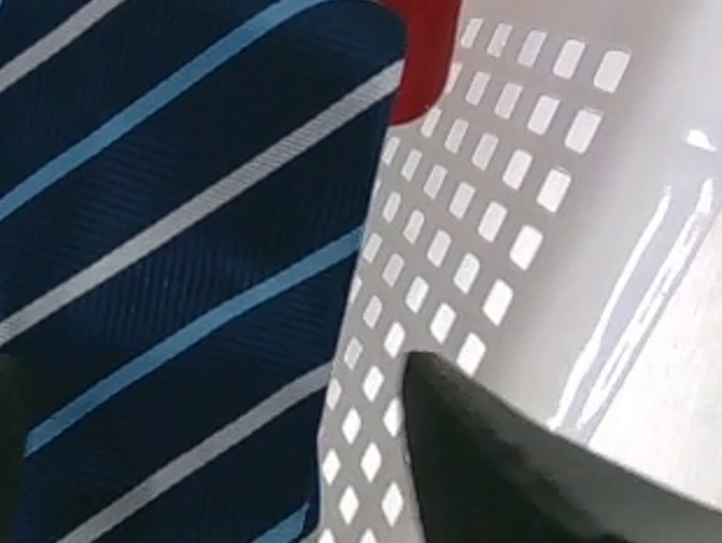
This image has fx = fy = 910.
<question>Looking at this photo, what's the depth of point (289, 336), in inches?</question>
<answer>5.7 inches</answer>
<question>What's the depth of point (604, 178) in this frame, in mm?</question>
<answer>145 millimeters</answer>
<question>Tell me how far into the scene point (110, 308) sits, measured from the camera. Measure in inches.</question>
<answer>5.7 inches</answer>
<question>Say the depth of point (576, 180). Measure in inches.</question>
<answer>5.9 inches</answer>
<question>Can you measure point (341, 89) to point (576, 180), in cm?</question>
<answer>4.0 centimeters</answer>
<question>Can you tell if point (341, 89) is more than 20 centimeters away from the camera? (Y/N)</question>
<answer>N</answer>
